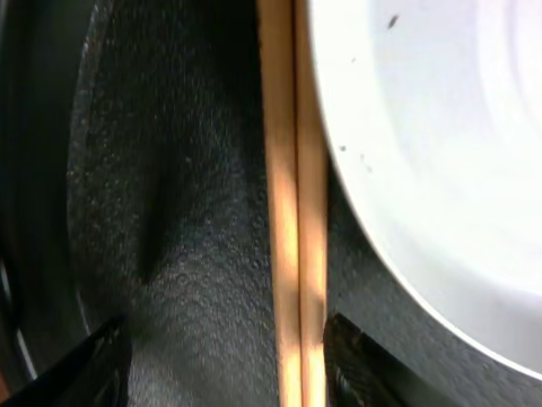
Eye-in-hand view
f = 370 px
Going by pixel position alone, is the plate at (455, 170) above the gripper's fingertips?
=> yes
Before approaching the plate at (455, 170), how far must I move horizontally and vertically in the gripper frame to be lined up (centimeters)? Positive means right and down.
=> [+5.6, -4.0]
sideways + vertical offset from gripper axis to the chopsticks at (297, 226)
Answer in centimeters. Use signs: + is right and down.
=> [+1.8, -2.6]
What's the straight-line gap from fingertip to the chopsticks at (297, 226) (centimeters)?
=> 3.3
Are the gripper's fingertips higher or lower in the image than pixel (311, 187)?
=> lower
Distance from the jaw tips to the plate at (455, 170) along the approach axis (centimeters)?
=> 1.3
